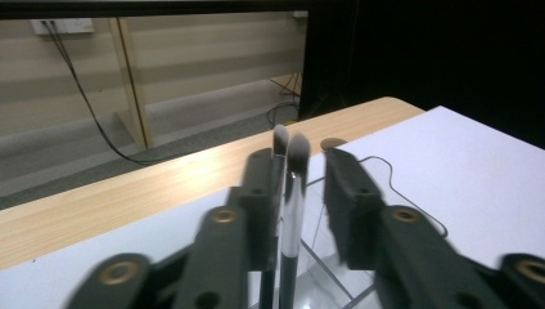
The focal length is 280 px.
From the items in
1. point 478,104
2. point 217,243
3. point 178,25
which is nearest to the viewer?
point 217,243

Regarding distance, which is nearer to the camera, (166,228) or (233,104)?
(166,228)

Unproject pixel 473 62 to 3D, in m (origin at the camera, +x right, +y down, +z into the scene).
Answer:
(0.647, -0.297, 0.892)

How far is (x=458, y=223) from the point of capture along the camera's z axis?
0.279m

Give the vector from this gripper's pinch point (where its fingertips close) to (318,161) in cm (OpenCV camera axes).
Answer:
(4.6, 0.1, 23.1)

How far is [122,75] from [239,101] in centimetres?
83.7

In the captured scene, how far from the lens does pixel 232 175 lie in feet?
1.116

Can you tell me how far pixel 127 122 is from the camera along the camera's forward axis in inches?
54.34

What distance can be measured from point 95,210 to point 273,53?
1507 mm

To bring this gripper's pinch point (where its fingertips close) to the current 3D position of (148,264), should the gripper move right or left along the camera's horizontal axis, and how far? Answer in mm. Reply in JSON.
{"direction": "left", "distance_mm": 37}

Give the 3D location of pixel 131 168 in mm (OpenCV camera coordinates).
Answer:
(-682, 64, 1341)

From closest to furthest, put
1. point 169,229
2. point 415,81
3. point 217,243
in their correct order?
point 217,243, point 169,229, point 415,81

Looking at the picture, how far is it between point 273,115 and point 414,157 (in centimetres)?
157.9

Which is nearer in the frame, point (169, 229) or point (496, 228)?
point (169, 229)

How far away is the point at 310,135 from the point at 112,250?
0.981ft

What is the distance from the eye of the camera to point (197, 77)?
140.2 centimetres

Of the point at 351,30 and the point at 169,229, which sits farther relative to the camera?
the point at 351,30

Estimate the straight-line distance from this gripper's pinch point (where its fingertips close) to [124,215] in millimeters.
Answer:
236

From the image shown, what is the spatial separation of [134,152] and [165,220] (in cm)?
134.2

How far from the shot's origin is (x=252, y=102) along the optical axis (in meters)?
1.935

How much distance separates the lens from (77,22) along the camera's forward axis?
38.22 inches

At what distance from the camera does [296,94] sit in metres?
2.026

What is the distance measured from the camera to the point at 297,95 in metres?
2.023

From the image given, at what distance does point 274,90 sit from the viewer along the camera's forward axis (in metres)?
2.078

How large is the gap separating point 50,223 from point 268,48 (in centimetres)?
149.2

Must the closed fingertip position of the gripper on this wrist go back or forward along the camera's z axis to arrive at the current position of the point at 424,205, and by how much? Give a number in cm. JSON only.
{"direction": "forward", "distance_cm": 18.3}

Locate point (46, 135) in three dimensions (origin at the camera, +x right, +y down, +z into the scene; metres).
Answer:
(-1.023, -0.085, 1.251)
